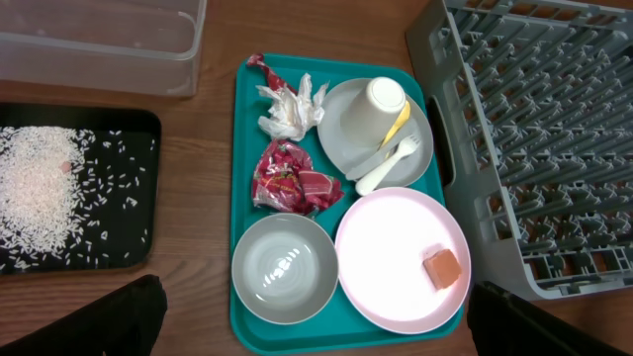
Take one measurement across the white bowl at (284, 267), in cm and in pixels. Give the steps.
Physical size ~ 12.0 cm
Edges: (284, 214), (284, 323)
Size in the image = 323 - 214 = 109 px
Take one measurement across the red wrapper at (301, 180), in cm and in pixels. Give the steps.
Physical size ~ 11.3 cm
Edges: (255, 169), (340, 189)
Size in the image = sqrt((340 - 255)**2 + (189 - 169)**2) = 87 px
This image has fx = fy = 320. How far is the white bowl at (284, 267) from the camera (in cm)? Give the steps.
Distance = focal length * physical size / size in the image = 320 * 12.0 / 109 = 35.2 cm
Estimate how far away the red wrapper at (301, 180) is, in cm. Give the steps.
Distance = focal length * physical size / size in the image = 320 * 11.3 / 87 = 41.6 cm
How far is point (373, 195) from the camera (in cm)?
43.7
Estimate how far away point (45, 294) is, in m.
0.33
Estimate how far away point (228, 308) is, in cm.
37.1
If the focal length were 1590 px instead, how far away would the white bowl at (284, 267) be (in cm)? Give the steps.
Distance = focal length * physical size / size in the image = 1590 * 12.0 / 109 = 175.0 cm
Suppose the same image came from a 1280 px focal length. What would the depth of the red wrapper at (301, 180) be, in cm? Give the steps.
Distance = focal length * physical size / size in the image = 1280 * 11.3 / 87 = 166.3 cm
